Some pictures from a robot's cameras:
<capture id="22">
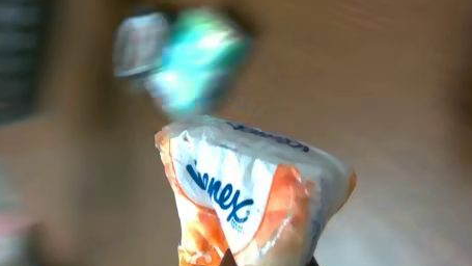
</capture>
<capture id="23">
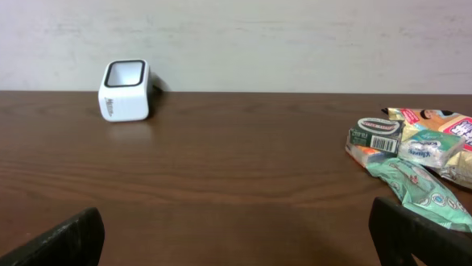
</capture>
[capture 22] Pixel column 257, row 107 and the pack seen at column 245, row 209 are 16.2 centimeters apart.
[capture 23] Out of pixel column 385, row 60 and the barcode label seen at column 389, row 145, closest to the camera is the barcode label seen at column 389, row 145.
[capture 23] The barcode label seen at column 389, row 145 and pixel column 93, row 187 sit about 40.7 centimeters from each other.
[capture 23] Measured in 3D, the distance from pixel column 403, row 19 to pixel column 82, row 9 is 64.1 centimeters.
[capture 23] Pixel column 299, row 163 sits 39.0 centimeters from the camera.
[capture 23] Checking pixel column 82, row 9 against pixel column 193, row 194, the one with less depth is pixel column 193, row 194.
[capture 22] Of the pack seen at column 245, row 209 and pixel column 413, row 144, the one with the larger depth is pixel column 413, row 144.
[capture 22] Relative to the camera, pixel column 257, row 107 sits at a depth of 23.5 centimeters.
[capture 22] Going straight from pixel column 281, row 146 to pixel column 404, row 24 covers 12.9 centimeters.
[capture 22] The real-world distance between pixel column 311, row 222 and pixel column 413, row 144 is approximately 12.3 centimeters.
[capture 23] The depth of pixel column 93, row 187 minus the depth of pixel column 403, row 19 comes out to -17.0 centimeters.
